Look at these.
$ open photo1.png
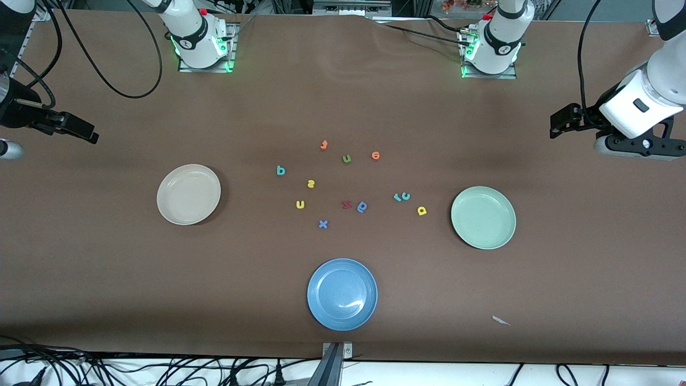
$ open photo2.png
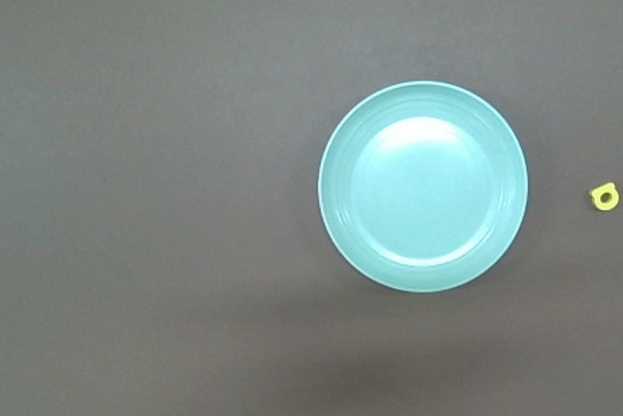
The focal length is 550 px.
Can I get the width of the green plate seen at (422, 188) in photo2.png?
7.8 inches
